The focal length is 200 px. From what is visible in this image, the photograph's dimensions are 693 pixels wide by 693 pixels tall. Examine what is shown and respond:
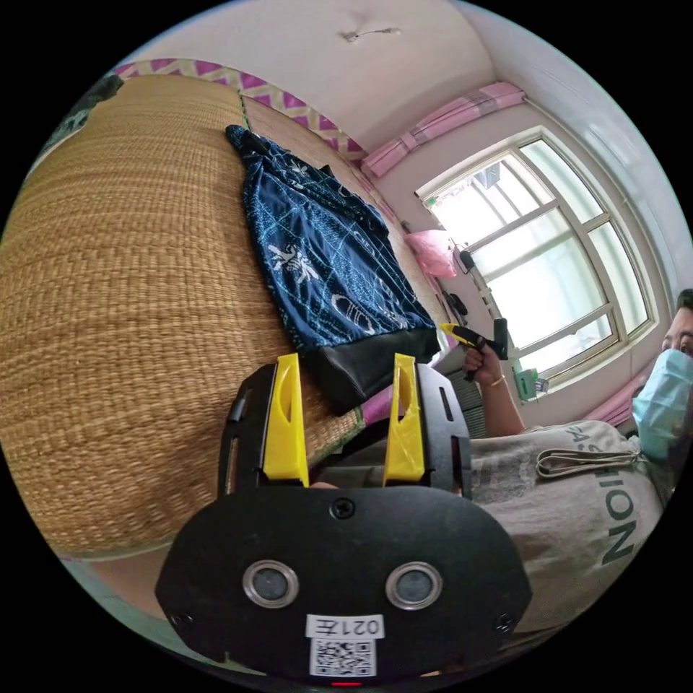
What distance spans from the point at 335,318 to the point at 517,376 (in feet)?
6.177

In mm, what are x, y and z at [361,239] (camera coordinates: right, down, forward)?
(34, -320, 515)

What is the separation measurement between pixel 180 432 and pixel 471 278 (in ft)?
6.458

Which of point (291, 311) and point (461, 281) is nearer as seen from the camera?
point (291, 311)

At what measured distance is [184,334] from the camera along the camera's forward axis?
127 mm

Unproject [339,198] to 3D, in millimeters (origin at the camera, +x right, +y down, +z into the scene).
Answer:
(-26, -430, 465)

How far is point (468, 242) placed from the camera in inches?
60.35

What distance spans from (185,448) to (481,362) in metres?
0.600

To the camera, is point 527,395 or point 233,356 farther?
point 527,395

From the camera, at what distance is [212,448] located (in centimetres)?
11.3

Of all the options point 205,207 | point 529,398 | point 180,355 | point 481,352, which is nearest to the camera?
point 180,355

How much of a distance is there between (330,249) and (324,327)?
8.31 inches

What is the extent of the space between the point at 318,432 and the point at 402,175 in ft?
7.864

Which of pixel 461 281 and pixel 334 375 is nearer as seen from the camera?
pixel 334 375

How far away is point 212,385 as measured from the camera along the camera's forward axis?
13.2 centimetres

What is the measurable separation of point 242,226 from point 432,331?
552 millimetres

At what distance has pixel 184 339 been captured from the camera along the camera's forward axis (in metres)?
0.126

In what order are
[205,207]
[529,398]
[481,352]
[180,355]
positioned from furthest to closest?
[529,398], [481,352], [205,207], [180,355]

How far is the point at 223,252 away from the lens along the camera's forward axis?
0.588ft

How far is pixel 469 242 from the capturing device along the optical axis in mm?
1527

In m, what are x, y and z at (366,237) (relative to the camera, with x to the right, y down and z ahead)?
(0.052, -0.351, 0.556)

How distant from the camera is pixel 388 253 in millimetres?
622

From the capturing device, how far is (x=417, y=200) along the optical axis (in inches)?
61.69
